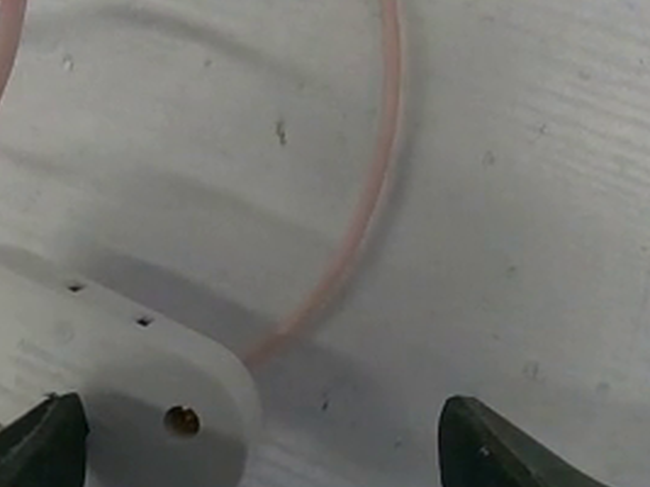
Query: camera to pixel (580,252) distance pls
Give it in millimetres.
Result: 181 millimetres
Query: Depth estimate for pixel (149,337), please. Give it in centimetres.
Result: 14.7 centimetres
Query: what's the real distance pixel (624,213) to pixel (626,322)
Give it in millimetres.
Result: 21 millimetres
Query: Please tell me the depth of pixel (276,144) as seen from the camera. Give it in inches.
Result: 7.3 inches
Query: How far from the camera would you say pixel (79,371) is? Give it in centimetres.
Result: 14.8 centimetres
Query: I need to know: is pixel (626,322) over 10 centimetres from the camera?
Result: yes
